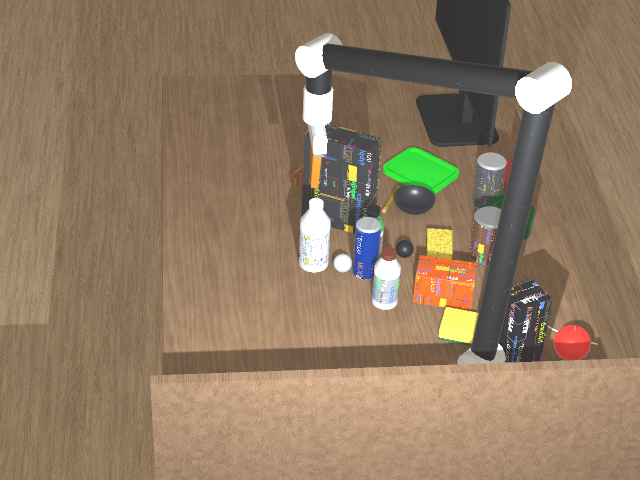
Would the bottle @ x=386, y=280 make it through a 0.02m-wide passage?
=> No.
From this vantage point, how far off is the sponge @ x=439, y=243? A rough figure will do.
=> Looks like 3.0m.
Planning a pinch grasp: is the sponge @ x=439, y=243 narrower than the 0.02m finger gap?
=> No.
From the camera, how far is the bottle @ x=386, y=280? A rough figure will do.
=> 2.8m, roughly.
